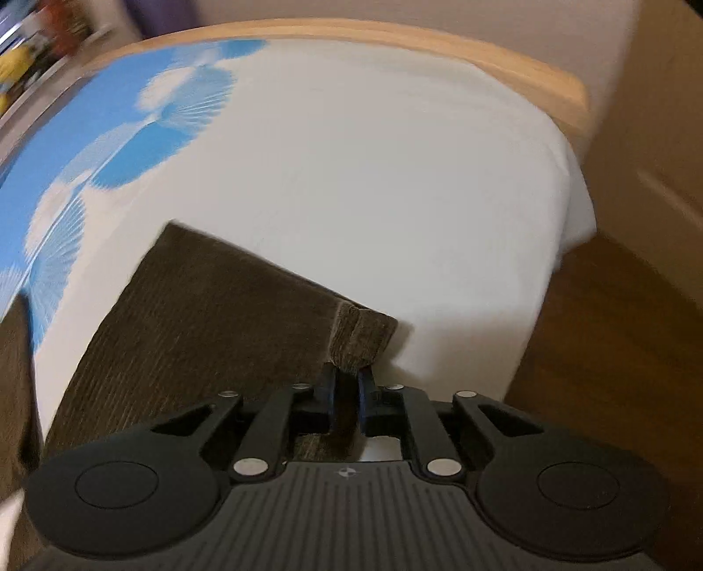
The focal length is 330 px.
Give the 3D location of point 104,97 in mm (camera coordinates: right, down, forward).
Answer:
(-545, -442, 476)

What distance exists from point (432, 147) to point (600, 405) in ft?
2.393

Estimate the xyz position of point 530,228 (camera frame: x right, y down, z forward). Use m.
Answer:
(0.127, -0.047, 0.203)

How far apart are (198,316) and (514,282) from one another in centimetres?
20.1

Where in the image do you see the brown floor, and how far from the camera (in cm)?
(615, 351), 62.3 cm

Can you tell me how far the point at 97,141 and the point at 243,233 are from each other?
16.71 inches

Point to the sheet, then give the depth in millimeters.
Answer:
(374,175), 244 millimeters

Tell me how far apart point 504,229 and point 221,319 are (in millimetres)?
195

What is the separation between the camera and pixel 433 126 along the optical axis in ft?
0.838

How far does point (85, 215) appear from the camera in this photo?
1.001ft

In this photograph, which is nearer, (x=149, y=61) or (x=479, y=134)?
(x=479, y=134)

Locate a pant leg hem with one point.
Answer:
(358, 336)

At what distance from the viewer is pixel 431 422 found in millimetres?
75

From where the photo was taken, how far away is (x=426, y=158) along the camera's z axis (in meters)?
0.242

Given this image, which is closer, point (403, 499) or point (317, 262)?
point (403, 499)

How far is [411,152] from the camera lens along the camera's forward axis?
9.75 inches

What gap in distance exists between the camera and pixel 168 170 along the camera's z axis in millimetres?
302

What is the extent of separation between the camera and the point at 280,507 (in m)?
0.046

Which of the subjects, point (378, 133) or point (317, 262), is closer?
point (317, 262)

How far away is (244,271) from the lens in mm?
220
